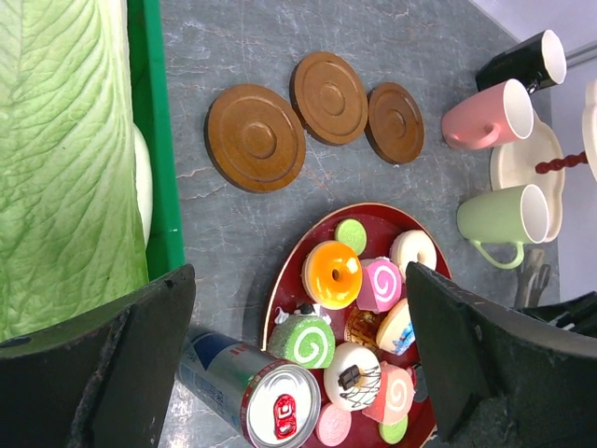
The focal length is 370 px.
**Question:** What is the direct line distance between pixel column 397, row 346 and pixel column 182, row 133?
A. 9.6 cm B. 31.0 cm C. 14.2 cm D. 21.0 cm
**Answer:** B. 31.0 cm

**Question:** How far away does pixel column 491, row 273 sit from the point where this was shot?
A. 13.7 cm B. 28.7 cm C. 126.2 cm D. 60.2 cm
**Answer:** D. 60.2 cm

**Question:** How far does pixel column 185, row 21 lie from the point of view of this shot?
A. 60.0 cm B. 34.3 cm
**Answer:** B. 34.3 cm

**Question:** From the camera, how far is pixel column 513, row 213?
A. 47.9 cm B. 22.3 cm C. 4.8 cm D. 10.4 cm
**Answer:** A. 47.9 cm

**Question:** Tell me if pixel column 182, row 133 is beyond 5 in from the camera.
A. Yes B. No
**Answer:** A. Yes

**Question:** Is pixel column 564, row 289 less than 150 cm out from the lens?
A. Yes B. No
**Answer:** A. Yes

